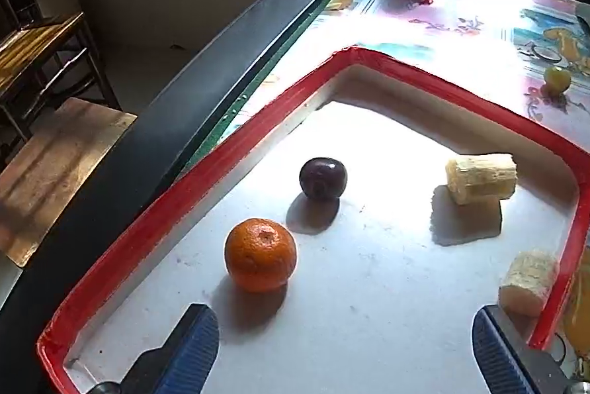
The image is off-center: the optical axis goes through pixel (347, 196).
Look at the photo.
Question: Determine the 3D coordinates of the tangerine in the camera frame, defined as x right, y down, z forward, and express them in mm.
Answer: (-40, 22, 185)

